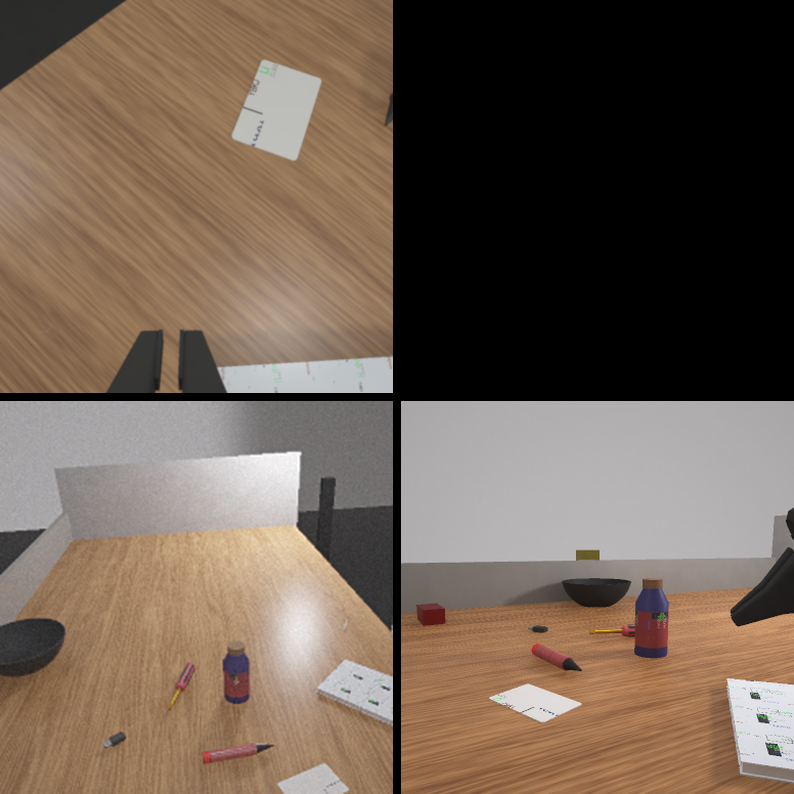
- real distance the card near (277, 110) to the point at (261, 26): 3.6in.
- camera-to-point at (240, 342) distance: 10.2in.
- estimated depth of the card near (277, 110): 13.0in.
- Distance (the point at (160, 184), the point at (2, 192)): 4.4in.
- the point at (2, 192) vs the point at (26, 376) closest: The point at (26, 376).
